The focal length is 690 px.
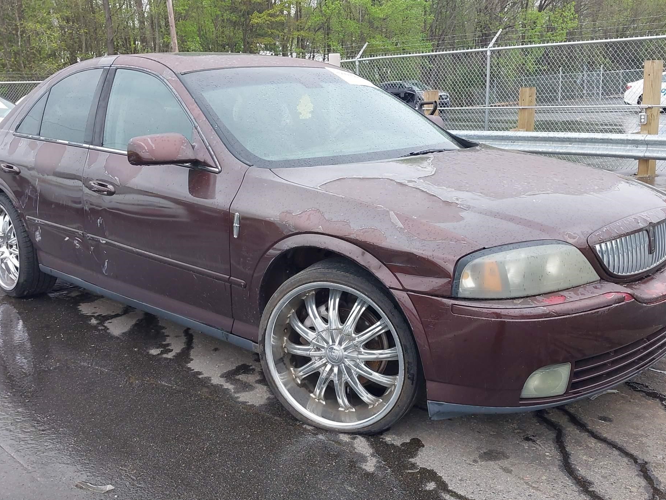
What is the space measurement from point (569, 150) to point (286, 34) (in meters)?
31.0

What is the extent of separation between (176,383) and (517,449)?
5.64 ft

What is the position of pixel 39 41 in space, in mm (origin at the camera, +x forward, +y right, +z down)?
(30545, -12741, -9047)

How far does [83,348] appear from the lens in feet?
13.3

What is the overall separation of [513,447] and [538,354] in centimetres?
55

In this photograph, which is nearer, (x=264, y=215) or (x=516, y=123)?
(x=264, y=215)

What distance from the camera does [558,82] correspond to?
1332cm

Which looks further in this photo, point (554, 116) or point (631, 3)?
point (631, 3)

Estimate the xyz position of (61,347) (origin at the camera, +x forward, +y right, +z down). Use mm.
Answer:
(4092, -1579, 568)

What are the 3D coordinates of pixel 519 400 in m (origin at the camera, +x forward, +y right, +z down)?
(2.52, 0.68, 0.55)

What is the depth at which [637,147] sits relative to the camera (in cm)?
889

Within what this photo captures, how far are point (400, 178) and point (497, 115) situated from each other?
9890 millimetres

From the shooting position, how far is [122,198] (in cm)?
367

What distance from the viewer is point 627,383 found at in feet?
10.7

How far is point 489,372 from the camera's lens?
2.47 meters

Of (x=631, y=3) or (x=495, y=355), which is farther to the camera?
(x=631, y=3)

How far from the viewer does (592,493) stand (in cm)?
243

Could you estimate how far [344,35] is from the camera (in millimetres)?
38927

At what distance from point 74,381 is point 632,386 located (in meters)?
2.78

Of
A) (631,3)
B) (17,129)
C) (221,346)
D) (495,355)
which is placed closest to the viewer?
(495,355)

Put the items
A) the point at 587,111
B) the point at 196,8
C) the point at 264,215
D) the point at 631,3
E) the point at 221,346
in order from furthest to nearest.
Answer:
1. the point at 631,3
2. the point at 196,8
3. the point at 587,111
4. the point at 221,346
5. the point at 264,215

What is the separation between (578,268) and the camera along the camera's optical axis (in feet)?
8.32

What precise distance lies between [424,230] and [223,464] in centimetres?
121
